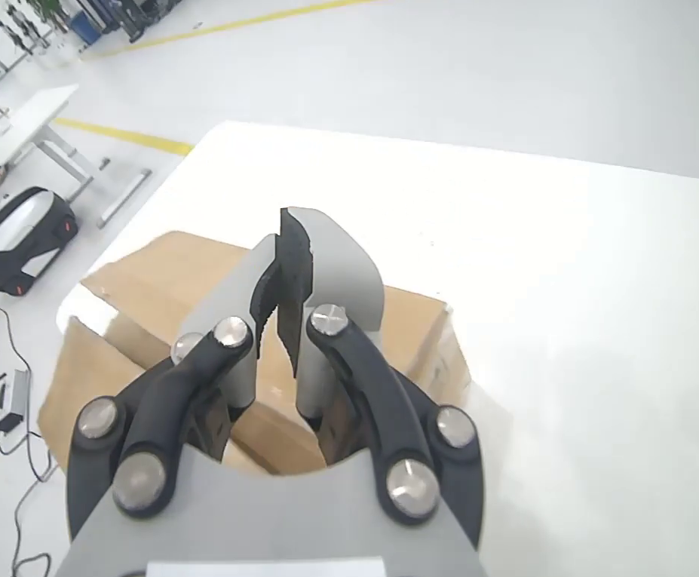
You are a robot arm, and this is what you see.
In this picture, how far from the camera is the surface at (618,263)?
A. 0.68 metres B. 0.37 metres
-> B.
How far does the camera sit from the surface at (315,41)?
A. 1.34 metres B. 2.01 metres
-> B.
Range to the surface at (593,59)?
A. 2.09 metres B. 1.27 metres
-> B.
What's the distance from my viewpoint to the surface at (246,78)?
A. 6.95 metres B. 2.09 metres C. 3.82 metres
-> B.
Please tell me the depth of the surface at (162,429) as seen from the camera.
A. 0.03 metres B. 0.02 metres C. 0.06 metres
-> C.
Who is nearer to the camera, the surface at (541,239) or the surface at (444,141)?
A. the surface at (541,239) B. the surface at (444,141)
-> A.
